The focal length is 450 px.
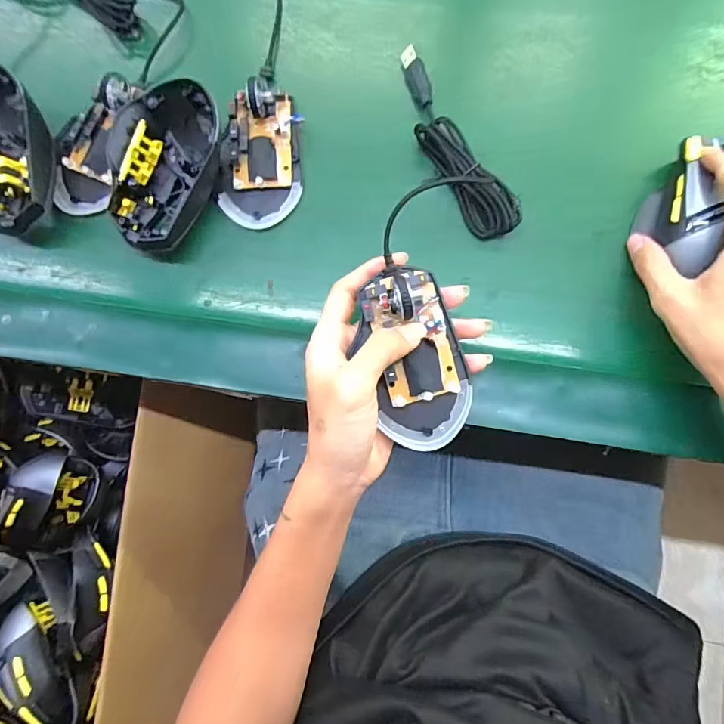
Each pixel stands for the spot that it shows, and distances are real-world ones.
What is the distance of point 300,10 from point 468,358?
0.31m

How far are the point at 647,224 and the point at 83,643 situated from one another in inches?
24.09

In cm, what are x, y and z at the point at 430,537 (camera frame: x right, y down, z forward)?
(5.2, 13.3, 34.1)

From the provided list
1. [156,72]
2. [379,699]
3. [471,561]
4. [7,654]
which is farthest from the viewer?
[7,654]

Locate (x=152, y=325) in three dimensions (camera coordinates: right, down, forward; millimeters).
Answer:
(-158, -28, 341)

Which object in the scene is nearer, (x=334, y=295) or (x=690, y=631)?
(x=334, y=295)

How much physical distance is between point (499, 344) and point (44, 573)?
0.48 m

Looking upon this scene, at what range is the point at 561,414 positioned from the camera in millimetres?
312

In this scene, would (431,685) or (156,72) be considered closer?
(431,685)

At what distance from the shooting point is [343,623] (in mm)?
326

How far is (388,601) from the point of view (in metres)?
0.32

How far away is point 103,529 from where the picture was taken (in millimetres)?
511

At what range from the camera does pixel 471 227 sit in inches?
13.14

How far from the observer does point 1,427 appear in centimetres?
51.4

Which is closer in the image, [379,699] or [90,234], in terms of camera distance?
[379,699]

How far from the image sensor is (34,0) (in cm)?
38.6

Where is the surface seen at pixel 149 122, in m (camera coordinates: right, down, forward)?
(-0.154, -0.173, 0.326)

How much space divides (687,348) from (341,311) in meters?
0.21

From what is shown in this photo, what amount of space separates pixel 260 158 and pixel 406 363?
0.649 feet

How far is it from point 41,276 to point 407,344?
0.960 feet

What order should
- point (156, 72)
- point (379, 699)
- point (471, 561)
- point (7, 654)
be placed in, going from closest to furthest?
point (379, 699) → point (471, 561) → point (156, 72) → point (7, 654)

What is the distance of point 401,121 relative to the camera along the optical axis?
0.35m

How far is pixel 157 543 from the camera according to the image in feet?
1.59
